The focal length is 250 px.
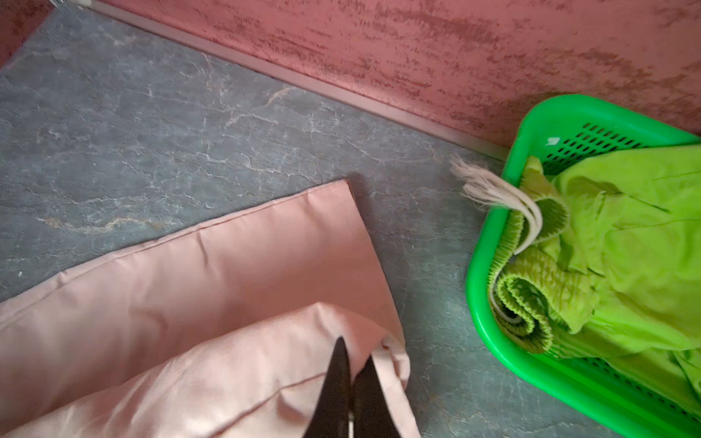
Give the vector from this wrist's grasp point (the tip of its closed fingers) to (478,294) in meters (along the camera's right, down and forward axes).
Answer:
(0.112, 0.014, 0.112)

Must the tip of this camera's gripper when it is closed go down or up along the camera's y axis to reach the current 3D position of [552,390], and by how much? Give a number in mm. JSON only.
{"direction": "down", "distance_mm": 77}

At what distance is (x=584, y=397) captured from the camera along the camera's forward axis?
0.187 metres

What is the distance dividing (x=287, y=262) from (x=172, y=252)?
0.484 feet

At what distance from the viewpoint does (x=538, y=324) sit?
22.5 centimetres

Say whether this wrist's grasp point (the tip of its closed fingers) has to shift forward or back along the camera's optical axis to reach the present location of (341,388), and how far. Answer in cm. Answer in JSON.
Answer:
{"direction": "back", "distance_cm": 2.6}

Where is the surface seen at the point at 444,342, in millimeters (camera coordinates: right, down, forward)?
(114, 142, 285)

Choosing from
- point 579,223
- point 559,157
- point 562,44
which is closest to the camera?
point 562,44

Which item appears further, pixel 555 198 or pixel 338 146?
pixel 338 146

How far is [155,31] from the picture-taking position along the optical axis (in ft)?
1.338

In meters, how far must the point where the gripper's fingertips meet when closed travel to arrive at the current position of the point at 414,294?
0.225

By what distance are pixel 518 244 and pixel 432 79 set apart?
0.212 meters

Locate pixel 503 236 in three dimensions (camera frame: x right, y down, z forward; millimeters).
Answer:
(141, 20, 221)

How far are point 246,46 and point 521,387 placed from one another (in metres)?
0.578

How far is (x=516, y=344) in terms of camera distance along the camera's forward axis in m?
0.216

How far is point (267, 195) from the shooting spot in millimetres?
332

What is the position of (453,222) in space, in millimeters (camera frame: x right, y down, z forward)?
(140, 12, 322)

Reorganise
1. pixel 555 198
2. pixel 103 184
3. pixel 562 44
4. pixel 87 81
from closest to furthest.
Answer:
pixel 555 198 < pixel 562 44 < pixel 103 184 < pixel 87 81

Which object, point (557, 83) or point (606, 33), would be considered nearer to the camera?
point (606, 33)

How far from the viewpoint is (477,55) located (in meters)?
0.264

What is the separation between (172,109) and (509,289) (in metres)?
0.484

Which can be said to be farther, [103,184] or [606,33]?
[103,184]

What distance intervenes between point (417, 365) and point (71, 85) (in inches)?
24.42

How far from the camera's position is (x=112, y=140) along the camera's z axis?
35.3 cm

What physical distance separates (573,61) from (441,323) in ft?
0.928

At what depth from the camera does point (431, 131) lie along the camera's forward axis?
1.183 feet

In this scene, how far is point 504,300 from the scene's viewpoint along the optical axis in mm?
227
